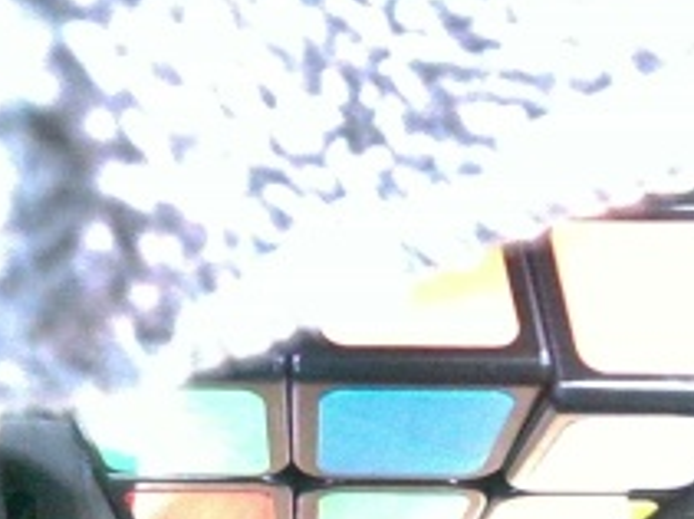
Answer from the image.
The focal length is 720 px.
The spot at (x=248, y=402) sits 2.4 inches from the camera.
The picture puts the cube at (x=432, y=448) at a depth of 2.6 inches.
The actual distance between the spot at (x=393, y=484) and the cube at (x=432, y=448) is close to 0.3 inches.
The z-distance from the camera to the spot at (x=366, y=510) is 3.0 inches.
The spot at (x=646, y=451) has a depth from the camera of 2.6 inches.
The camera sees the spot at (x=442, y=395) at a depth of 2.4 inches.
